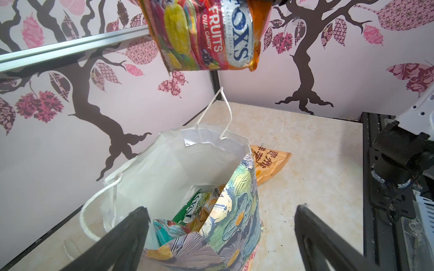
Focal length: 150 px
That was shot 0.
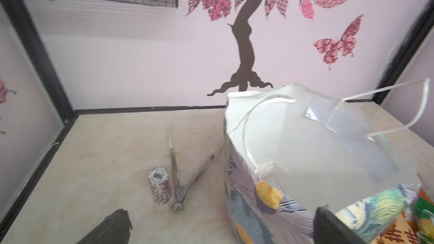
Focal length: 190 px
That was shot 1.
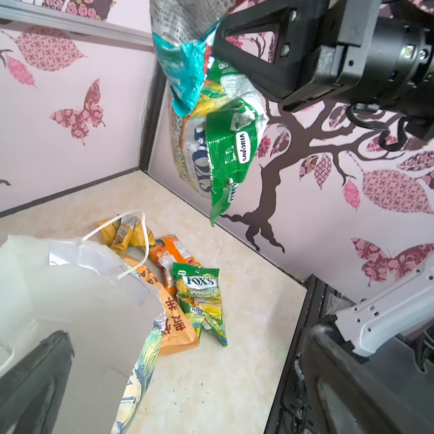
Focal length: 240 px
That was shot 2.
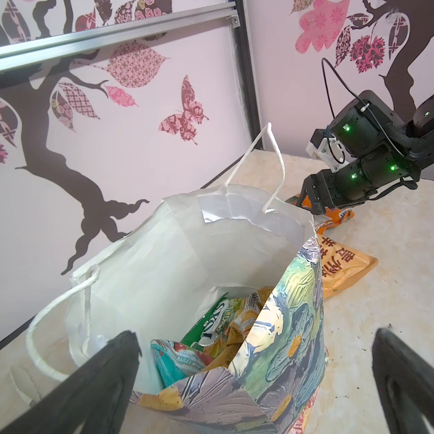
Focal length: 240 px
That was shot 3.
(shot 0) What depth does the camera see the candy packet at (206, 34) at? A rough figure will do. Depth: 7 inches.
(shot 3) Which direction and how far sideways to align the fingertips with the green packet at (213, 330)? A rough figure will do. My estimate is 2 inches left.
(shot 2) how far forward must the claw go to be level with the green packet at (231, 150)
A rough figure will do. Around 4 inches to go.
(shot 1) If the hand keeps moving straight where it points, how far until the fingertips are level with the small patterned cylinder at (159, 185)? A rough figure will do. I'd say 8 inches.
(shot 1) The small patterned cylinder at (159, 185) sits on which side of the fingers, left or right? That's left.
